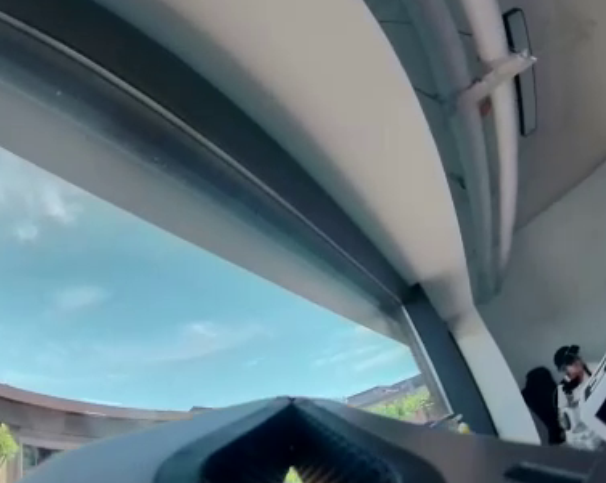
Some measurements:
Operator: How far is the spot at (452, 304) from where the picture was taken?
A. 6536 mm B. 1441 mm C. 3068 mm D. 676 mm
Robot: B.
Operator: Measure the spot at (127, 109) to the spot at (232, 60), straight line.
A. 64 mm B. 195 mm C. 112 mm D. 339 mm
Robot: B.
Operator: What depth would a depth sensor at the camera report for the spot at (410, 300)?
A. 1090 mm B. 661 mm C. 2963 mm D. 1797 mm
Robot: A.
